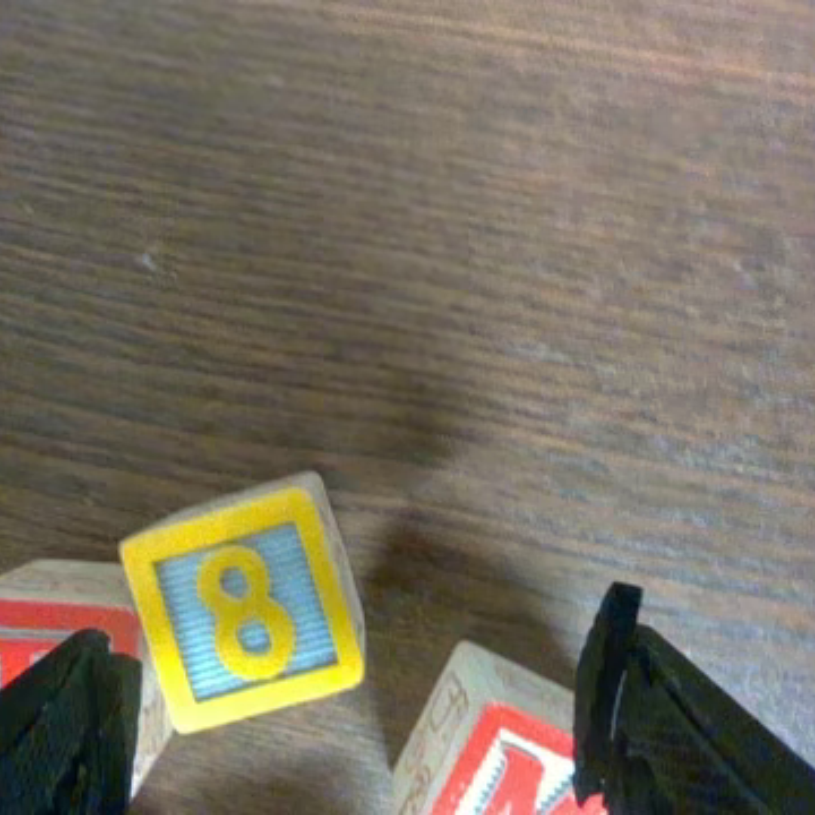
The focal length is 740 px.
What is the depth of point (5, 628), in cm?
11.0
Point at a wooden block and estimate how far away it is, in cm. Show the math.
Pixel: (241, 578)
Endpoints: (217, 502), (280, 707)
Span in the image = sqrt((280 - 217)**2 + (707 - 502)**2) = 214 px
True span ~ 3.2 cm
Depth = focal length * true span / span in the image = 740 * 3.2 / 214 = 11.1 cm
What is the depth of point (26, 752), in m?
0.063
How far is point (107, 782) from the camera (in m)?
0.077
